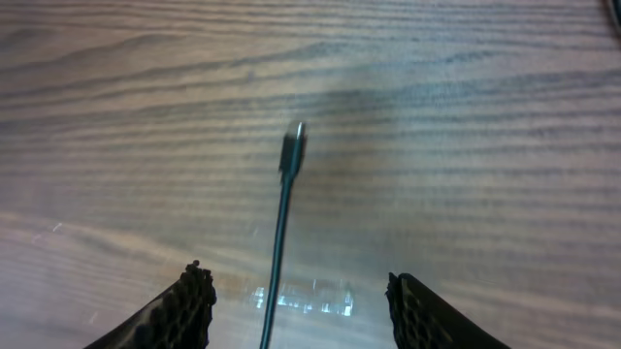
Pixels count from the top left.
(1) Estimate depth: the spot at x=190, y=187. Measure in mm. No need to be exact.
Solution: Roughly 184 millimeters
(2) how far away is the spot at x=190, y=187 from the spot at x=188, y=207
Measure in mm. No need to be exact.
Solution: Roughly 12 millimeters
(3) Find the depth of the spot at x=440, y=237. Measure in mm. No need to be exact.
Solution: Roughly 166 millimeters
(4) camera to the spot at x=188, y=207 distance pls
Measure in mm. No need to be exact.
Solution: Roughly 186 millimeters
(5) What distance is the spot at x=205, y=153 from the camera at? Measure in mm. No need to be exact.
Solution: Roughly 180 millimeters
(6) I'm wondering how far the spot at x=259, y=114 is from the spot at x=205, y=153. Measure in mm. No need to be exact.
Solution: Roughly 39 millimeters
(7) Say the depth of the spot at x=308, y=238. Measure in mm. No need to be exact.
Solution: Roughly 177 millimeters
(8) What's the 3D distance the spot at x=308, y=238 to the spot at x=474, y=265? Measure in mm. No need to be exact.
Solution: Roughly 90 millimeters
